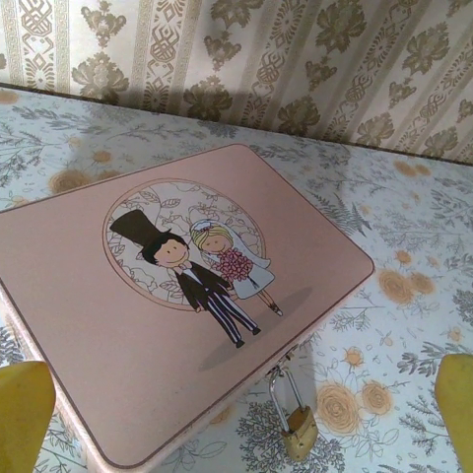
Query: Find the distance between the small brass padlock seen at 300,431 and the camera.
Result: 27 cm
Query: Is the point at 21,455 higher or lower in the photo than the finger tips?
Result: Lower
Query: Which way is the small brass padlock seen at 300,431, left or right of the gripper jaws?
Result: Right
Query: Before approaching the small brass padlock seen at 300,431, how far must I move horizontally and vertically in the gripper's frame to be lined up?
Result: Right 4 cm, then down 17 cm
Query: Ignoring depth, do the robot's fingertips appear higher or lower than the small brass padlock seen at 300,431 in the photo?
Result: Higher
